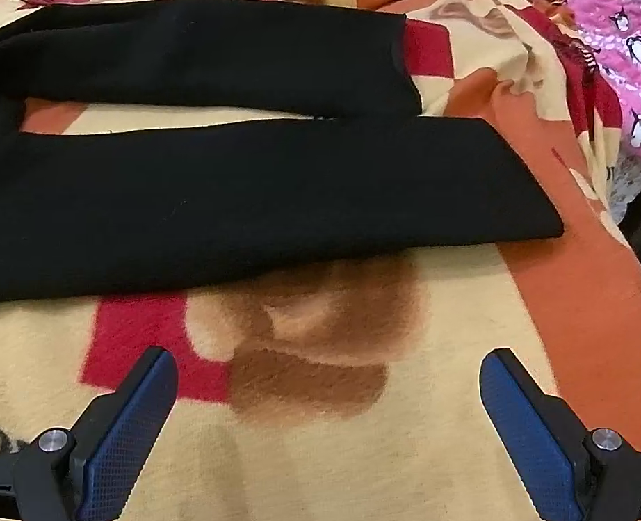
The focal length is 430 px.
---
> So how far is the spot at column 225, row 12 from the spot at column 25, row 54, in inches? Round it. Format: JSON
{"result_in": 6}
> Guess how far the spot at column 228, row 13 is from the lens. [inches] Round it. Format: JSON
{"result_in": 11}
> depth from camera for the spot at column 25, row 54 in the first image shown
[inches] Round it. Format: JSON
{"result_in": 9}
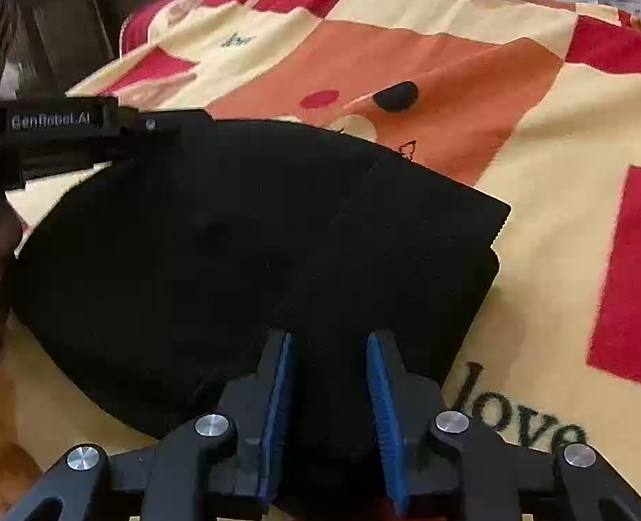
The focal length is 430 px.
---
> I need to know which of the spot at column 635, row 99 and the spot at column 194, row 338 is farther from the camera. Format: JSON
{"result": "spot at column 635, row 99"}
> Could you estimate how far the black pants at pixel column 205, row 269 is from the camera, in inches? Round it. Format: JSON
{"result_in": 6}
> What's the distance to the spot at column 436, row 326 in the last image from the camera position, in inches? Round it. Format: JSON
{"result_in": 5}
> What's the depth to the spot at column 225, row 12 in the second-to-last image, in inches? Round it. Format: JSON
{"result_in": 11}
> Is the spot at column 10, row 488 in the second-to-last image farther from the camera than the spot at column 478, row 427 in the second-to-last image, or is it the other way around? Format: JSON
{"result": "spot at column 478, row 427 in the second-to-last image"}
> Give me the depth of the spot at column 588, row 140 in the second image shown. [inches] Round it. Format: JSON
{"result_in": 9}
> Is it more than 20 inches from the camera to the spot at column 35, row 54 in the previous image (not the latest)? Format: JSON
{"result": false}
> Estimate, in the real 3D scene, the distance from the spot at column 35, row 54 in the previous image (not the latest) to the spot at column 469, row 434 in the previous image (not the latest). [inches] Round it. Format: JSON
{"result_in": 14}
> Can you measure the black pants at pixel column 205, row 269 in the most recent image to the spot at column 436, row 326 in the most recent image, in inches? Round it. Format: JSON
{"result_in": 3}
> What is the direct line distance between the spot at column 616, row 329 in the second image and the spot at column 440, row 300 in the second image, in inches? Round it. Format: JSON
{"result_in": 3}
